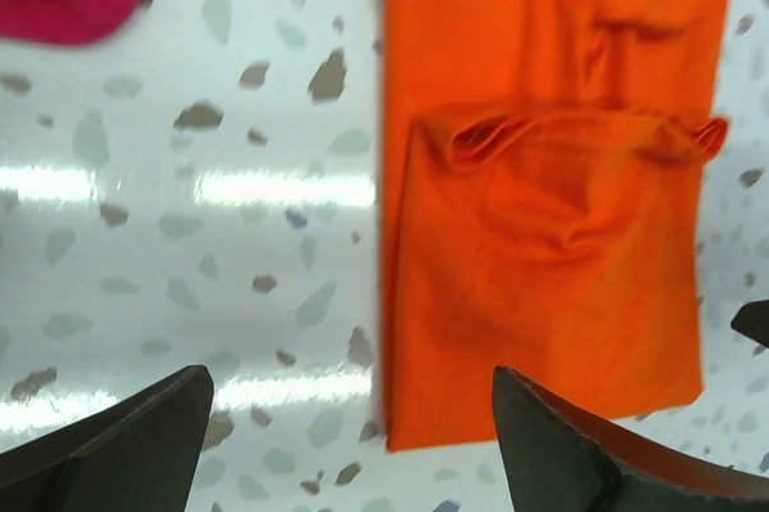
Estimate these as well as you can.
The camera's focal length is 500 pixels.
Would turning the camera left swing it away from or toward the orange cloth at 551,133?
A) toward
B) away from
Answer: B
Suppose the image is cut down the middle and the two halves trade places. Would the part of the orange cloth at 551,133 then sit in the right-hand half?
A) yes
B) no
Answer: B
